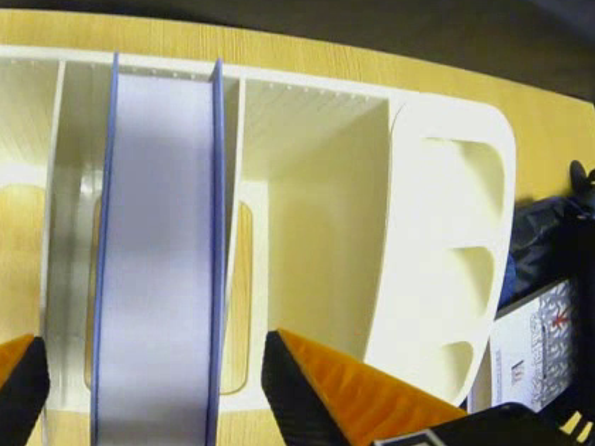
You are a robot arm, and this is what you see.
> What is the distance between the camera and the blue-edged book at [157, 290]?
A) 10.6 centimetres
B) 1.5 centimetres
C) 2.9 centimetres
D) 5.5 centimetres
A
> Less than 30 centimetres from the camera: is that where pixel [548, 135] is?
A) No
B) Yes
A
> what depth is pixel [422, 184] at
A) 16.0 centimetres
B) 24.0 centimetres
B
